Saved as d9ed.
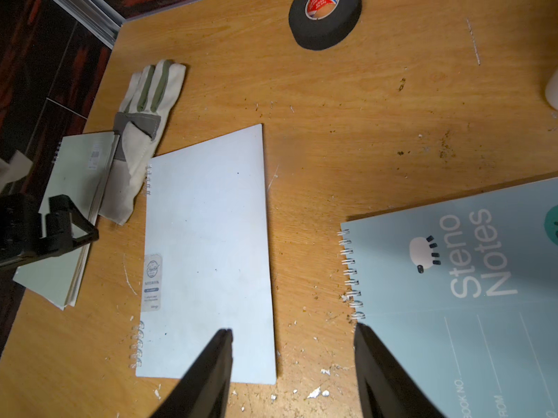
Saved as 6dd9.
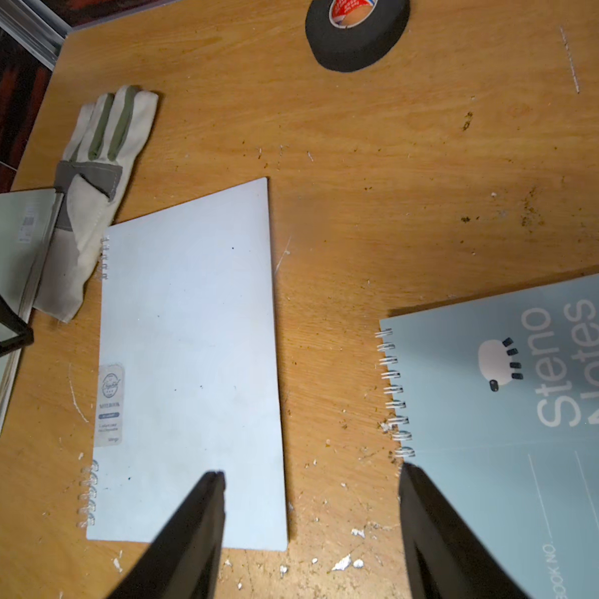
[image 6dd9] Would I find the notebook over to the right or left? right
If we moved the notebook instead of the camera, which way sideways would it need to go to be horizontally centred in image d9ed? left
